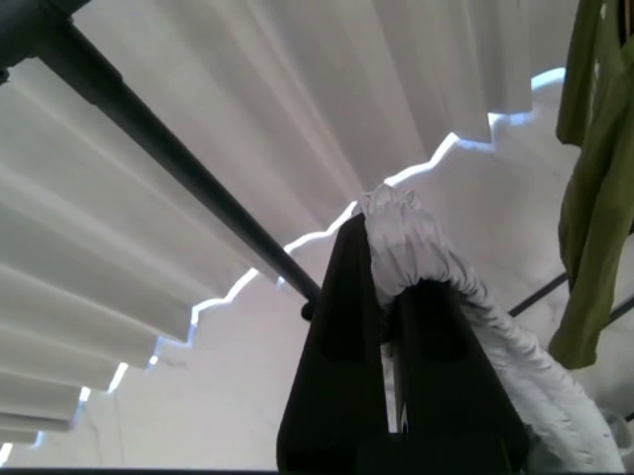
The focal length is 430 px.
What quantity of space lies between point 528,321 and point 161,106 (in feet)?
3.411

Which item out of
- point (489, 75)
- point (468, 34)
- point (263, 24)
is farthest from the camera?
point (489, 75)

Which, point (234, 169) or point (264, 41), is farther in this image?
point (234, 169)

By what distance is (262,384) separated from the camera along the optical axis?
4.345ft

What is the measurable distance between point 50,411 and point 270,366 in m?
0.815

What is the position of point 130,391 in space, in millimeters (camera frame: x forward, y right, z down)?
(1525, -653, 542)

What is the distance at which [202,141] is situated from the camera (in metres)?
1.078

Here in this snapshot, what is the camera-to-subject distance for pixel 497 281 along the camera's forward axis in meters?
1.169

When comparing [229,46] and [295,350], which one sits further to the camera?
[295,350]

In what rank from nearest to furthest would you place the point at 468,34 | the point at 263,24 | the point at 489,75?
the point at 263,24, the point at 468,34, the point at 489,75

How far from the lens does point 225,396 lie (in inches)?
53.47

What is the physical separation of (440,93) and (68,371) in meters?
1.476

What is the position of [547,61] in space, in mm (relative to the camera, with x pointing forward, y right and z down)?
(1309, 731, -559)

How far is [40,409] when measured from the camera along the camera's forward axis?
147.4 cm

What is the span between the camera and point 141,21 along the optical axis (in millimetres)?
831

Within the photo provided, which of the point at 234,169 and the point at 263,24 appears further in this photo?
the point at 234,169

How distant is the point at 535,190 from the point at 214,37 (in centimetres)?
97.9

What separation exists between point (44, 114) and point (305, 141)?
2.009 ft

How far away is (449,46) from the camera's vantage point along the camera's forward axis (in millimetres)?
1129

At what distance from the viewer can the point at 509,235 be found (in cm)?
122.1

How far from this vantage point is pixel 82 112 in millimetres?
883

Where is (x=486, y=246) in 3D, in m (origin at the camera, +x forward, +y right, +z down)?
(1.235, 0.502, 0.026)

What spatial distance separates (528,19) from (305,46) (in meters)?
0.657
